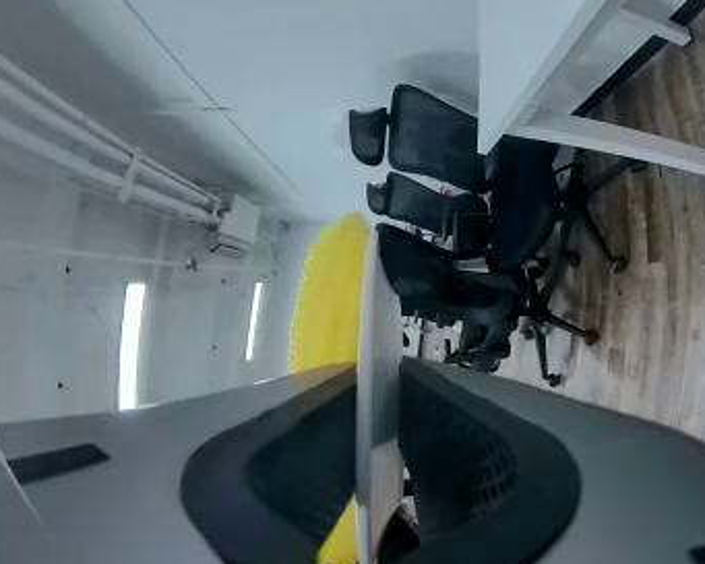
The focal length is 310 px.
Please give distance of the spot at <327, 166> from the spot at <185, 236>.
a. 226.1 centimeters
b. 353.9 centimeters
a
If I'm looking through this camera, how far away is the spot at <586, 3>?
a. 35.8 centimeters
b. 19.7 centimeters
b
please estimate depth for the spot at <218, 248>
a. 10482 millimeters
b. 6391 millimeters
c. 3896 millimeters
c
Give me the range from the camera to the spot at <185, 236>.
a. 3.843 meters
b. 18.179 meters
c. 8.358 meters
a
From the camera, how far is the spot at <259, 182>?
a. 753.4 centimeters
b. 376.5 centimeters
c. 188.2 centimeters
b
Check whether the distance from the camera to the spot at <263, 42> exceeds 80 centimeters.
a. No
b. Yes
b
